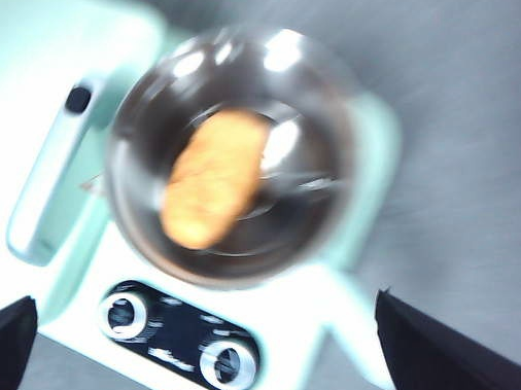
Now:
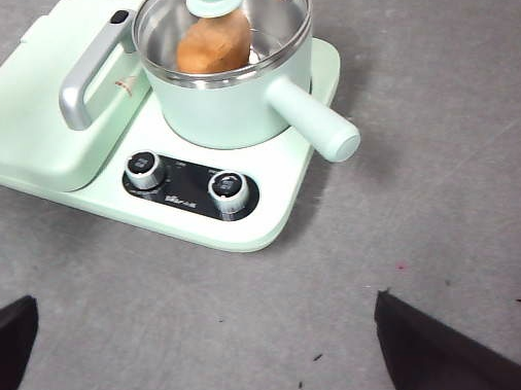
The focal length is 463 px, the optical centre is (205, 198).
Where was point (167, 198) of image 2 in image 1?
[155, 352]
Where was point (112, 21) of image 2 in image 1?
[69, 105]
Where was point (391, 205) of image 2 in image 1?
hidden
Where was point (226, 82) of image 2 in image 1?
[232, 289]
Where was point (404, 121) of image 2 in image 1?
[456, 219]
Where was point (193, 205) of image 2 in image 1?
[186, 367]
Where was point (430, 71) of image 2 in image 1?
[505, 137]
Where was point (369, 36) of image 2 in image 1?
[431, 58]
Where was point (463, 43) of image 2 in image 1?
out of view
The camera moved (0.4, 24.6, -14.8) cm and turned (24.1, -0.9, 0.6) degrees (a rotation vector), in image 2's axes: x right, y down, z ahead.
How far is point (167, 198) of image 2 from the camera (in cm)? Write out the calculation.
In image 1: (155, 352)
Lens distortion: small
Without the rotation = (155, 352) rotated by (-24.1, 0.9, -0.6) degrees = (152, 622)
Parallax in y = 622 - 198 = 424 px
Pixels from centre = 622 - 198 = 424 px
Depth = (focal length · move down - pixels from centre · move ahead) / parallax = (463 · 24.6 - 424 · (-14.8)) / 424 = (11389.8 - (-6275.2)) / 424 = 17665 / 424 = 41.7 cm
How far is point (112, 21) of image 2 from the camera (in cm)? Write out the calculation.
In image 1: (69, 105)
Lens distortion: small
Without the rotation = (69, 105) rotated by (-24.1, 0.9, -0.6) degrees = (76, 304)
Parallax in y = 304 - 21 = 283 px
Pixels from centre = 304 - 198 = 106 px
Depth = (focal length · move down - pixels from centre · move ahead) / parallax = (463 · 24.6 - 106 · (-14.8)) / 283 = (11389.8 - (-1568.8)) / 283 = 12958.6 / 283 = 45.8 cm
